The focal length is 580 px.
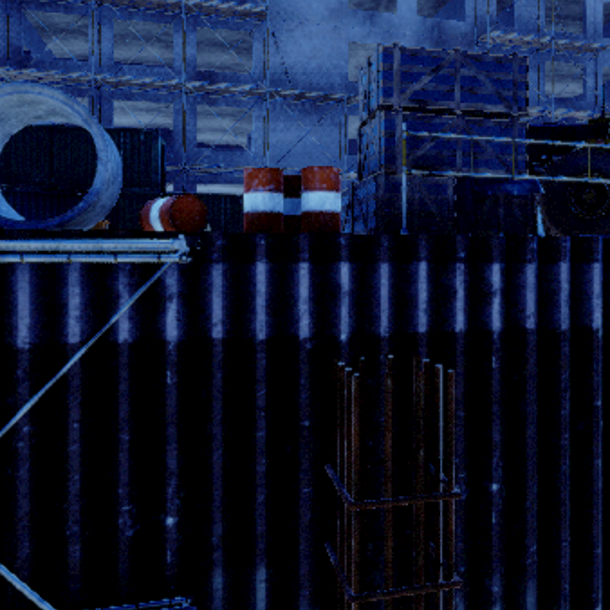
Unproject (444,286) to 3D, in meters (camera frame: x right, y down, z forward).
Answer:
(1.82, -0.26, 7.27)

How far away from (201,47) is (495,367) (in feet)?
104

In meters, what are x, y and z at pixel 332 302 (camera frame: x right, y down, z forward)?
(0.37, -0.06, 7.03)

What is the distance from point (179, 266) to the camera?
6682 mm

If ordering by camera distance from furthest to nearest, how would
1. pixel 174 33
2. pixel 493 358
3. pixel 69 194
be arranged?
pixel 174 33 → pixel 69 194 → pixel 493 358

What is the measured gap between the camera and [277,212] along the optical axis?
774 centimetres

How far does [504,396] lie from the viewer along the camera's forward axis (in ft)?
24.8

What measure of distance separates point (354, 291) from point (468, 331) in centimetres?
162

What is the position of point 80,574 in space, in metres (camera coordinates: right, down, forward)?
(-2.39, 2.89, 6.75)

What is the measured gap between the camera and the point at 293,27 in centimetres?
2991

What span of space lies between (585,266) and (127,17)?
1110 inches

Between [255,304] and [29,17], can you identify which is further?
[29,17]

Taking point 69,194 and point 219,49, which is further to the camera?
point 219,49

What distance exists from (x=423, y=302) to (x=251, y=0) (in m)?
27.8

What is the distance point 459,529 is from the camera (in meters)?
7.43

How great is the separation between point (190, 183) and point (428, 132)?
76.7 ft

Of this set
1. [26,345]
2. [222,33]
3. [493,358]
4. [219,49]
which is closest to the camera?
[26,345]

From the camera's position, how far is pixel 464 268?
7.22 meters

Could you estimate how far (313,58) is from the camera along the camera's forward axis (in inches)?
1189

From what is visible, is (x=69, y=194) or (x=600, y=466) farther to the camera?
(x=69, y=194)

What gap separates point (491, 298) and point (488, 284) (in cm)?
19

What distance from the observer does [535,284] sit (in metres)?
7.41

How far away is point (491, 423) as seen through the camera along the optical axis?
741 centimetres
